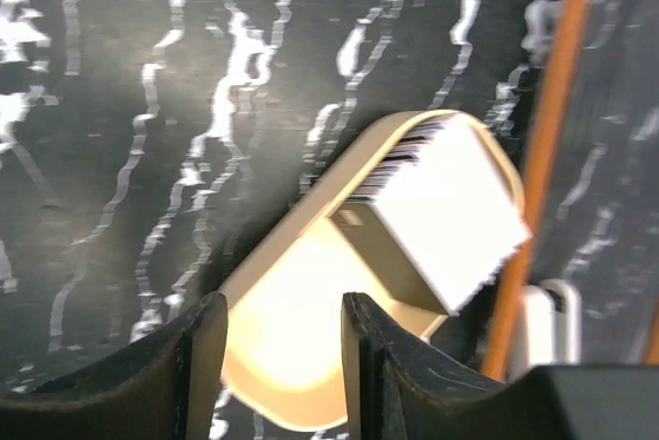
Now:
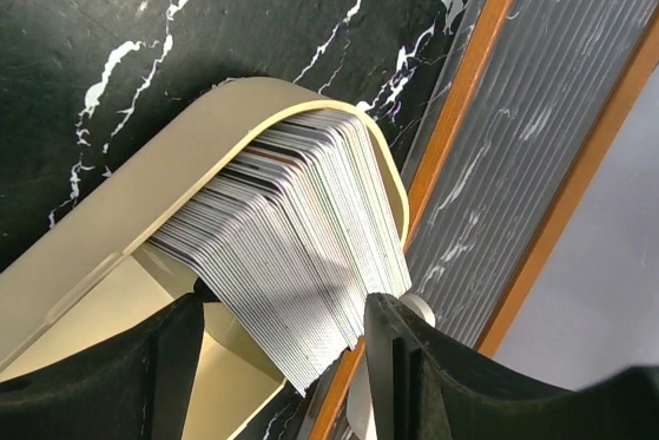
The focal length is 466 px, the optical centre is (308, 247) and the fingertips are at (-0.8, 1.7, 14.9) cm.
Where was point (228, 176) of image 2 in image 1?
[387, 158]
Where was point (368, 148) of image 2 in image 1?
[472, 134]
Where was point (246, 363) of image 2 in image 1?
[413, 307]
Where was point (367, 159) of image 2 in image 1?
[473, 142]
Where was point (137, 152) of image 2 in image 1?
[334, 162]
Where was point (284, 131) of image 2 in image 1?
[416, 129]
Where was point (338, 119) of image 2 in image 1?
[448, 117]
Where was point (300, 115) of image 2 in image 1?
[424, 120]
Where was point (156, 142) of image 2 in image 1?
[344, 154]
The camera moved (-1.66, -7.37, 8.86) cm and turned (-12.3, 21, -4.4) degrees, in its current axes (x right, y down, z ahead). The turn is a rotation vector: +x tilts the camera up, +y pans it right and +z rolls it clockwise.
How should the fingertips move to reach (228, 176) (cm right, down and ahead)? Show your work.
Match in image 1: (387, 158)
Lens distortion: small
With the camera's turn undone = (387, 158) rotated by (12.3, -21, 4.4) degrees = (224, 47)
Shift in y = 47 - 176 = -129 px
Pixels from centre = 47 - 247 = -200 px
Depth = (focal length * move down - pixels from centre * move ahead) / shift = (466 * (-7.37) - (-200) * 8.86) / (-129) = (-3434.42 - (-1772)) / (-129) = -1662.42 / (-129) = 12.9 cm
Right of the camera = (x - centre x) * depth / focal length = (228 - 308) * 12.9 / 466 = -2.2 cm
Down from the camera = (y - centre y) * depth / focal length = (176 - 247) * 12.9 / 466 = -2.0 cm
Offset = (right, down, depth) - fingertips = (-2.2, -2.0, 12.9) - (-0.8, 1.7, 14.9) = (-1.4, -3.7, -2.0) cm
Would the fingertips close on that exact spot? no
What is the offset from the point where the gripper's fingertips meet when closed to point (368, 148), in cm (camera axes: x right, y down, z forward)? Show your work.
Match in image 1: (472, 134)
Lens distortion: small
With the camera's turn undone = (472, 134) rotated by (12.3, -21, 4.4) degrees = (312, 38)
Shift in y = 38 - 148 = -110 px
Pixels from centre = 38 - 247 = -209 px
Depth = (focal length * move down - pixels from centre * move ahead) / shift = (466 * (-7.37) - (-209) * 8.86) / (-110) = (-3434.42 - (-1851.74)) / (-110) = -1582.68 / (-110) = 14.4 cm
Right of the camera = (x - centre x) * depth / focal length = (368 - 308) * 14.4 / 466 = 1.9 cm
Down from the camera = (y - centre y) * depth / focal length = (148 - 247) * 14.4 / 466 = -3.1 cm
Offset = (right, down, depth) - fingertips = (1.9, -3.1, 14.4) - (-0.8, 1.7, 14.9) = (2.7, -4.8, -0.5) cm
Would the fingertips close on that exact spot? no
